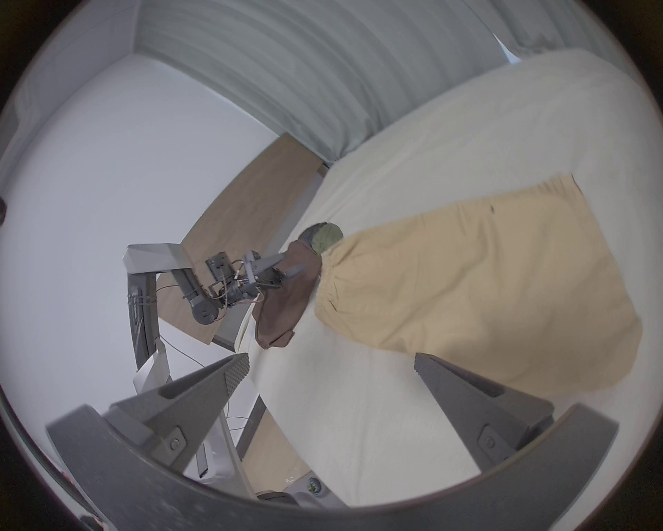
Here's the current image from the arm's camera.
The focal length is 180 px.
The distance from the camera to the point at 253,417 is 87.4 centimeters.
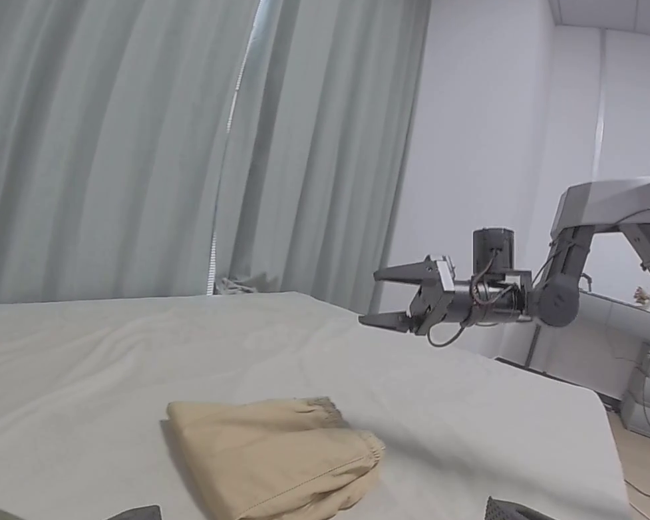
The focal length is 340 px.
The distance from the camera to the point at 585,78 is 229.7 centimeters.
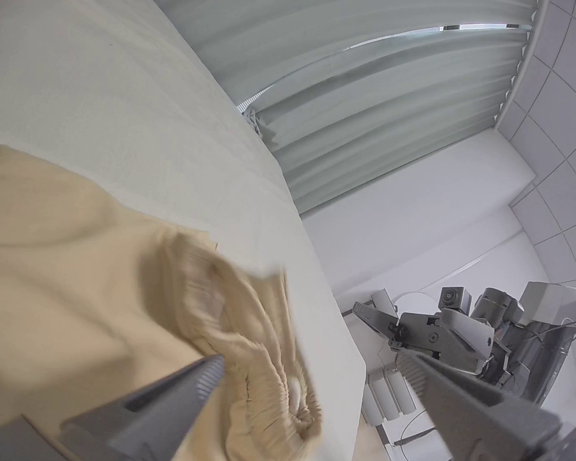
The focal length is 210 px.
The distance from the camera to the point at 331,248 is 202.8 centimeters.
